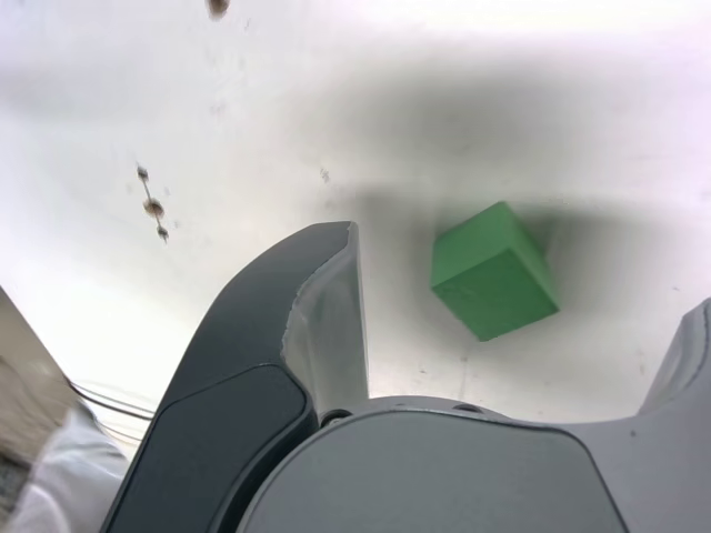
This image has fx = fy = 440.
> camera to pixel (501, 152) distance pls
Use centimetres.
Estimated at 18.8 cm.
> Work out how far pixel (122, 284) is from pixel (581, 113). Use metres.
I'd say 0.283 m.
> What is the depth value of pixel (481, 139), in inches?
Somewhere near 7.3 in.
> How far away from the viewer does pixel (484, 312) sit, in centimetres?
Its depth is about 18.9 cm.
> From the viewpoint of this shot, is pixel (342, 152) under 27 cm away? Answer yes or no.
Yes
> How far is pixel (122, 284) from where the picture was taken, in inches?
That's 11.4 in.
